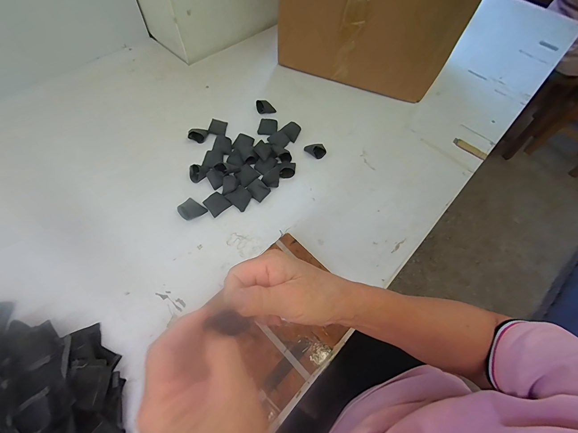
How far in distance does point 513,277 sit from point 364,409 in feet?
4.138

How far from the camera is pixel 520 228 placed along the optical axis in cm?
145.7

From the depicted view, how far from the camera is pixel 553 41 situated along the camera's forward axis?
2.702 ft

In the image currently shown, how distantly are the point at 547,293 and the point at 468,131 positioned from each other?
3.478 feet

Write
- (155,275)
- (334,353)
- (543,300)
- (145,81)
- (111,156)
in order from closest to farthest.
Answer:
(334,353), (155,275), (111,156), (145,81), (543,300)

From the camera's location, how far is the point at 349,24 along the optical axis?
57.4cm

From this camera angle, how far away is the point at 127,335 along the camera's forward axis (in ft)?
1.286

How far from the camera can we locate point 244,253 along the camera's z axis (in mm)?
464

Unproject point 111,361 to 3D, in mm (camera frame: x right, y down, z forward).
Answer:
(-238, 195, 361)

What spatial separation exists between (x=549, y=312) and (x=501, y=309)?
0.652 feet

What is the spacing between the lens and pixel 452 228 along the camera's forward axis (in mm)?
1369

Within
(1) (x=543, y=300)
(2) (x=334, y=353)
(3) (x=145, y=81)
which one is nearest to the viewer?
(2) (x=334, y=353)

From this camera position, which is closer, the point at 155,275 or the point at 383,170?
the point at 155,275

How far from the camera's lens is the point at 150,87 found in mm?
645

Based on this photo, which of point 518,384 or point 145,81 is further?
point 145,81

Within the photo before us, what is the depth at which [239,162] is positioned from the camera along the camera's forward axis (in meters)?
0.536

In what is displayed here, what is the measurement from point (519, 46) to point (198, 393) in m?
1.174

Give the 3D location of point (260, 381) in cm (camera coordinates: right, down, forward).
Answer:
(-3.8, 22.1, 36.1)

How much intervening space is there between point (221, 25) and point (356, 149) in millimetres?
506

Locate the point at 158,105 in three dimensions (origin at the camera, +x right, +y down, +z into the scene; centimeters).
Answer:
(-30.0, -25.5, 62.0)

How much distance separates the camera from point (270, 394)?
357mm

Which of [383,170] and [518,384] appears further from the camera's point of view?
[383,170]

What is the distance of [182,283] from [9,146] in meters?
0.496
